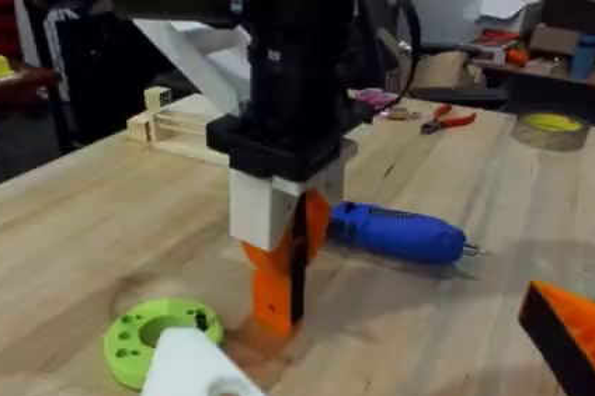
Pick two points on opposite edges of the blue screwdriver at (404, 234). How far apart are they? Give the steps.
Actual size ≈ 4.5 cm
Edges: (400, 259), (409, 214)
Size in the image = √((409 - 400)² + (259 - 214)²) = 46 px
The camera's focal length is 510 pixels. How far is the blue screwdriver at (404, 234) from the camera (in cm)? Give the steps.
Distance from the camera = focal length · actual size / size in the image = 510 · 4.5 / 46 = 49.9 cm
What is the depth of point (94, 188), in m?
0.636
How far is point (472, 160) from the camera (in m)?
0.721
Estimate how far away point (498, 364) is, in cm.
39.4
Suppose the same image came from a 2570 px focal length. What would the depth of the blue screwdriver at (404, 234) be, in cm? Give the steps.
Distance from the camera = focal length · actual size / size in the image = 2570 · 4.5 / 46 = 251.4 cm
